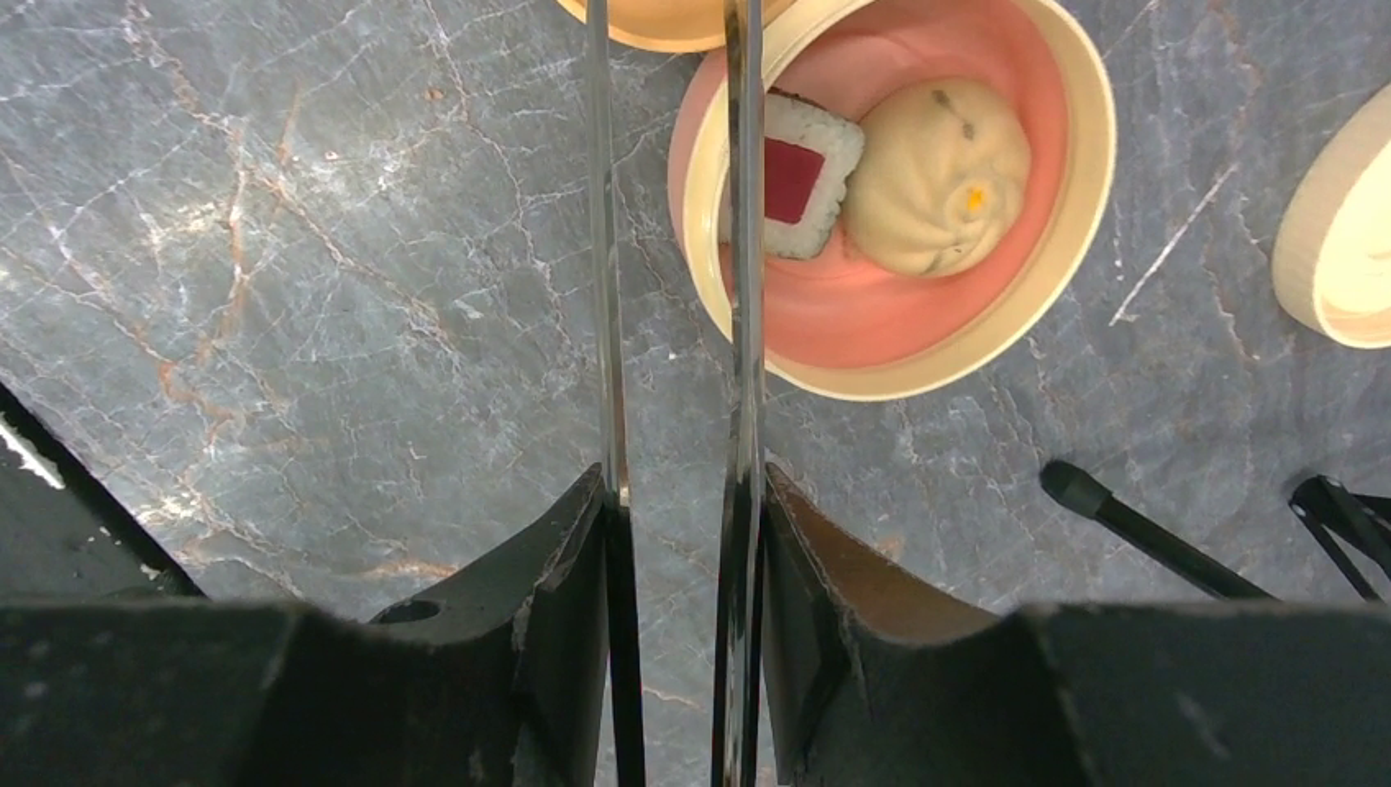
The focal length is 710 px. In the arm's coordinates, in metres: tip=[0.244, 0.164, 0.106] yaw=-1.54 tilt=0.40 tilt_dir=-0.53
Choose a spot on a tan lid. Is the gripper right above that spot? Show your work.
Tan lid: pixel (1331, 258)
Spot straight below the gripper: (620, 291)
Error right in the image ≈ 0.275 m
Error up in the image ≈ -0.005 m (measured parallel to the ground, though from here the point appears above the landing spot)
Image right, in the arm's axes = (cos(yaw), sin(yaw)) = (cos(-1.54), sin(-1.54)) = (0.031, -1.000)
Image up, in the arm's axes = (-sin(yaw), cos(yaw)) = (1.000, 0.031)
Move = error right × image right + error up × image up = 0.275 × (0.031, -1.000) + (-0.005) × (1.000, 0.031) = (0.004, -0.275) m
Goal = tip + move = (0.244, 0.164) + (0.004, -0.275) = (0.248, -0.111) m
Length of the move = √(0.004² + (-0.275)²) = 0.275 m
Lined up (within 0.02 m)? 0.275 ≥ 0.02, so no
